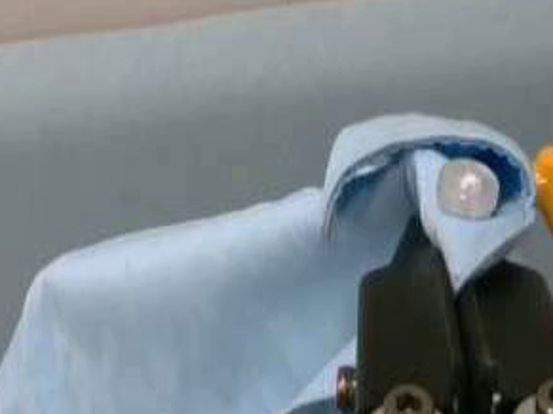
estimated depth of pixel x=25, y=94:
57 centimetres.
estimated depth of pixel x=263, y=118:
53 centimetres.
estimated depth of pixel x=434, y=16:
55 centimetres.
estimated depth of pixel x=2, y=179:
56 centimetres.
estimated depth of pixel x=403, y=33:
54 centimetres.
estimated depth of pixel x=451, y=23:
54 centimetres.
